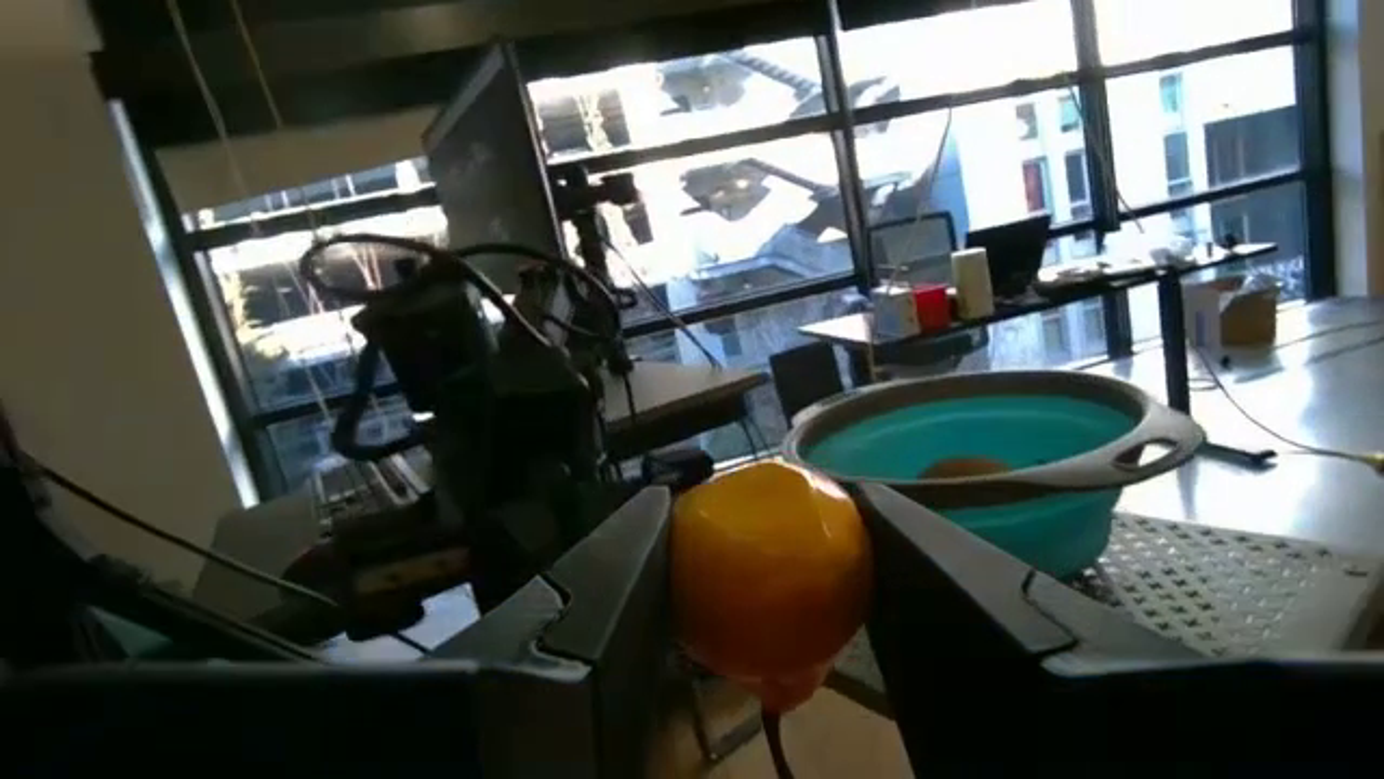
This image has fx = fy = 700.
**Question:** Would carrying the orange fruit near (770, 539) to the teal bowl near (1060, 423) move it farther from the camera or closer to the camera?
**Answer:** farther

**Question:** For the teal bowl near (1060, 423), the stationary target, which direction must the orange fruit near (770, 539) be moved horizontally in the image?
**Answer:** right

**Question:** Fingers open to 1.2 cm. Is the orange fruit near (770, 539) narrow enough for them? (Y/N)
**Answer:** N

